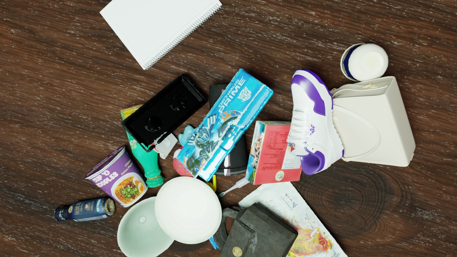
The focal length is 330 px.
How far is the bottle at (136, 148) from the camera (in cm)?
82.8
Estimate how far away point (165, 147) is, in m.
0.81
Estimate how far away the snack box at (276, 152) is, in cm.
76.7
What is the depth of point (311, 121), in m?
0.66
